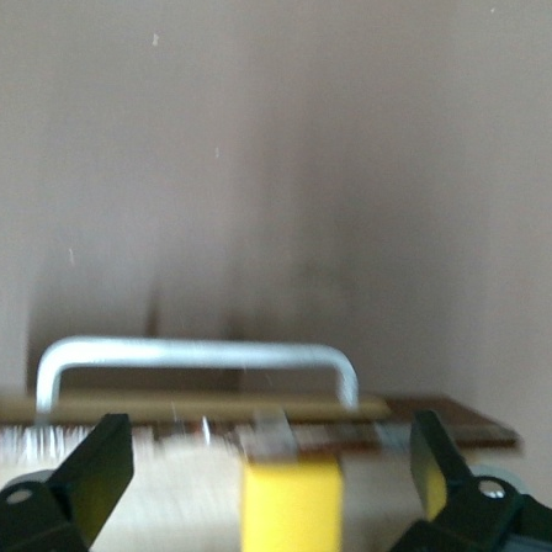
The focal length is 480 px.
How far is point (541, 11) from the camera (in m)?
0.452
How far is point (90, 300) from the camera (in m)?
0.386
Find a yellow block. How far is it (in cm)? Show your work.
Location: (290, 507)
Edges: (240, 504), (341, 504)
Size in the image = 341 - 240 = 101 px
True size ≈ 5.4 cm
Distance from the camera = focal length × true size / size in the image = 480 × 5.4 / 101 = 25.7 cm
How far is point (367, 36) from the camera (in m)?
0.423
